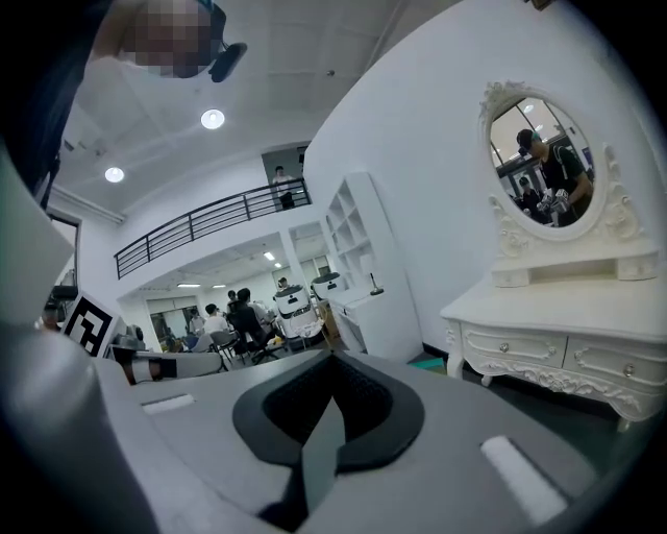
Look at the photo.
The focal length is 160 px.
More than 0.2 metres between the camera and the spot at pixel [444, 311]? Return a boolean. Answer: True
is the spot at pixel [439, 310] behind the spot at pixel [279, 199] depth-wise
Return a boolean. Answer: False
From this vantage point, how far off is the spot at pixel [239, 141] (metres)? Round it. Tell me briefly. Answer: About 2.8 metres from the camera.
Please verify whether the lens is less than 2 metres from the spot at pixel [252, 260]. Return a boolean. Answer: False
